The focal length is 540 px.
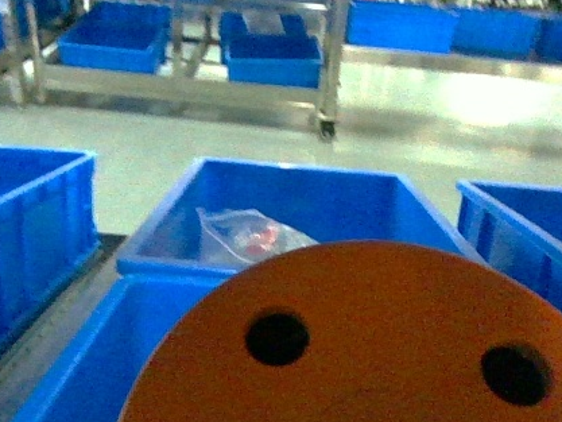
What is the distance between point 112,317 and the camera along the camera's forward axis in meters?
0.385

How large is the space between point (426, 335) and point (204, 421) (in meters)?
0.033

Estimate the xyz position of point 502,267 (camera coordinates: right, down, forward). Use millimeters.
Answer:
(298, 78, 742)

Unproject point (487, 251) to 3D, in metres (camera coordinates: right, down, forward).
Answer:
(0.301, 0.060, 0.806)

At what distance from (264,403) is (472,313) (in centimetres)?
3.3

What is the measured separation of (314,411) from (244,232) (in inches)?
24.44

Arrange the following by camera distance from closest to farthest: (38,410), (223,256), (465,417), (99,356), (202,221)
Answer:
(465,417) → (38,410) → (99,356) → (223,256) → (202,221)

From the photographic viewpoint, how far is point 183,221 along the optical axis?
699mm

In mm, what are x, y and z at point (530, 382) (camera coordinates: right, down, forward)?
(35, 24, 76)

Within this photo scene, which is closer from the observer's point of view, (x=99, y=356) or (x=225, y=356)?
(x=225, y=356)

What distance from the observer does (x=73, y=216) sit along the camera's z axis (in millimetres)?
814

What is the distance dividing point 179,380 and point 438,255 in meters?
0.044

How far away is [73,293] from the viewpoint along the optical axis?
78.6cm

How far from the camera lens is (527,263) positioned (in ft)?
2.180

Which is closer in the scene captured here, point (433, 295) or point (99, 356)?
point (433, 295)

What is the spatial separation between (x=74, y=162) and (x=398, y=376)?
32.32 inches

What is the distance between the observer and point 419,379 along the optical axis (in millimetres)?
72

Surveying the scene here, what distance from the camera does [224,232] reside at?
69.7 cm

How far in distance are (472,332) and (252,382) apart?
32mm

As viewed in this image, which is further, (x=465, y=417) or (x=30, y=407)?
(x=30, y=407)

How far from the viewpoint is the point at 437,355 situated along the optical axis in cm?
7.5

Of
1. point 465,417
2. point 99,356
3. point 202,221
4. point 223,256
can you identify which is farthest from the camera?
point 202,221

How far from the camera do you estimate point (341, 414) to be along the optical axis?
68 millimetres
